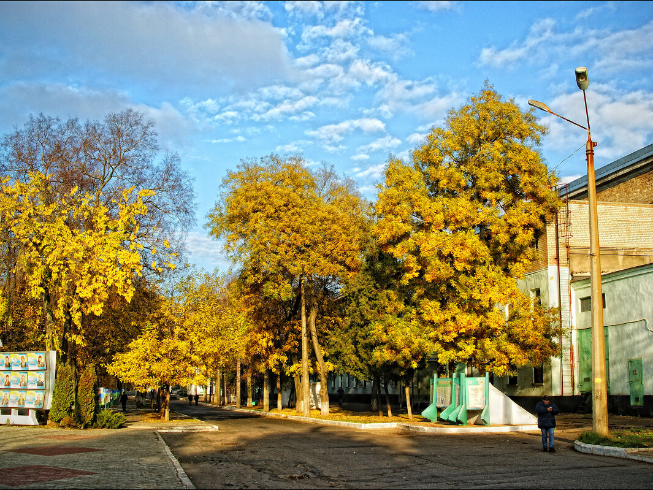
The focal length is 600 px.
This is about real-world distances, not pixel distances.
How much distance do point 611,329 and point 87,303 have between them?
2308 cm

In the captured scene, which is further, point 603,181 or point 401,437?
point 603,181

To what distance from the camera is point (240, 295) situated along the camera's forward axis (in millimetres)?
36922

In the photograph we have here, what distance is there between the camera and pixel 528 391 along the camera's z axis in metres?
32.6

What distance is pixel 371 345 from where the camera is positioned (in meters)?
33.5

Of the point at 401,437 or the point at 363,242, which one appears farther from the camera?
the point at 363,242

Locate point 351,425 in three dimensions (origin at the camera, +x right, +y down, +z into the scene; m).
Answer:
(1.14, 8.32, 27.51)

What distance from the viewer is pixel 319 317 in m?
38.1

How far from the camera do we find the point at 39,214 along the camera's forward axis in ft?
76.6

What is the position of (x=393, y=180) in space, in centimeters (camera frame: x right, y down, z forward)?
(332, -317, 2927)

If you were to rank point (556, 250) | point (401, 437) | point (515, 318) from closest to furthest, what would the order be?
point (401, 437) → point (515, 318) → point (556, 250)

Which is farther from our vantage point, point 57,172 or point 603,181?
point 603,181

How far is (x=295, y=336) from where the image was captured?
3886 cm

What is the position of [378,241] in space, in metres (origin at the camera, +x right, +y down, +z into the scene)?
(2.58, -0.18, 29.41)

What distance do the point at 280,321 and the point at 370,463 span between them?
85.5 ft

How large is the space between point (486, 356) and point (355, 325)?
9672mm

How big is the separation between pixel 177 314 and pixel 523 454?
68.3 ft

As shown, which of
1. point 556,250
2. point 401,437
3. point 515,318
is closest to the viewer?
point 401,437

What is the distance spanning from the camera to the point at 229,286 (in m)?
40.9

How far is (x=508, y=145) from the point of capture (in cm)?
2916

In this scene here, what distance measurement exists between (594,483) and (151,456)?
9434 mm

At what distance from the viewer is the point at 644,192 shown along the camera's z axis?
3174cm

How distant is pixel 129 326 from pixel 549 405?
2309cm
